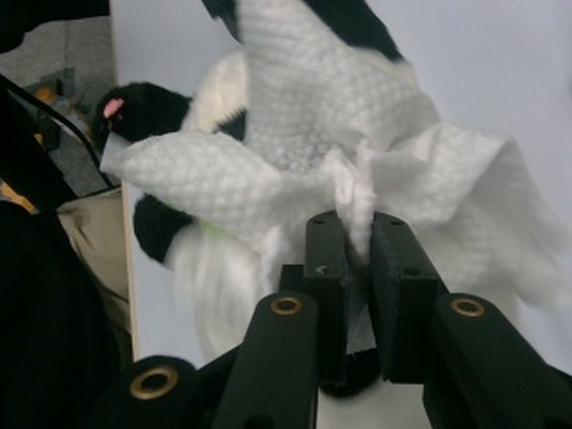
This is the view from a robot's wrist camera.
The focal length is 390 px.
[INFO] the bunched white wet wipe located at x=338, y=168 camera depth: 112 millimetres.
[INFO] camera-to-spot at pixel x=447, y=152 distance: 108 millimetres.
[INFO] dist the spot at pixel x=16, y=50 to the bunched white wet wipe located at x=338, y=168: 1845 millimetres.
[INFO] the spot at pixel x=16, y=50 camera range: 1526 millimetres.
